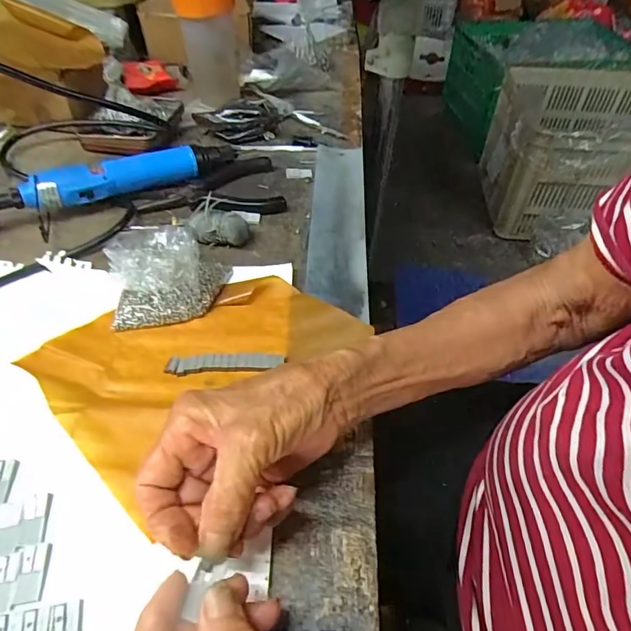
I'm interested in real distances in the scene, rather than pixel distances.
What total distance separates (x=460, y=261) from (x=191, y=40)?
1111mm

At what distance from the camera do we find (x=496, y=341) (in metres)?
0.30

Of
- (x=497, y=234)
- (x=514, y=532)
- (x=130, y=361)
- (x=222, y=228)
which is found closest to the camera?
(x=514, y=532)

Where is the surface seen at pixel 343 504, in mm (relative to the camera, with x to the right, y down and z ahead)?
(17, 111, 273)

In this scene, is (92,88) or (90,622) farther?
(92,88)

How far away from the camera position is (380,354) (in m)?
0.26

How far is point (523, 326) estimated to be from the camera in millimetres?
309

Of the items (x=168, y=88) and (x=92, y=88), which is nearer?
(x=92, y=88)

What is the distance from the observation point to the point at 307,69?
0.68 meters

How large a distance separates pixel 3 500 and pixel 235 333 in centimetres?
17.5

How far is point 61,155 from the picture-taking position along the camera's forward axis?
0.59 metres

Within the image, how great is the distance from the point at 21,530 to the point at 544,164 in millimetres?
1496

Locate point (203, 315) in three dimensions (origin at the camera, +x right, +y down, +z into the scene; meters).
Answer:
(-0.089, 0.000, 0.371)

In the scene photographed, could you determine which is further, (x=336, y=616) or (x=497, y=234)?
(x=497, y=234)

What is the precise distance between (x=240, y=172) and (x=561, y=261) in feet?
1.15

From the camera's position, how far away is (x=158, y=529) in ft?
0.70

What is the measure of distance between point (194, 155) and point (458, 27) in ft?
7.99

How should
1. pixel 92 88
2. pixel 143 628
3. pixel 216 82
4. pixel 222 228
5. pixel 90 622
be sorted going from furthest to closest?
pixel 216 82, pixel 92 88, pixel 222 228, pixel 90 622, pixel 143 628

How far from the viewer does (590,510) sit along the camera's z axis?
209 millimetres

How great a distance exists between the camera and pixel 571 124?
5.381 ft

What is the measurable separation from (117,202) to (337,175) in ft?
0.77

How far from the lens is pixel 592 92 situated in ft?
5.43

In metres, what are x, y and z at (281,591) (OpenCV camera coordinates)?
(-0.018, 0.143, 0.242)
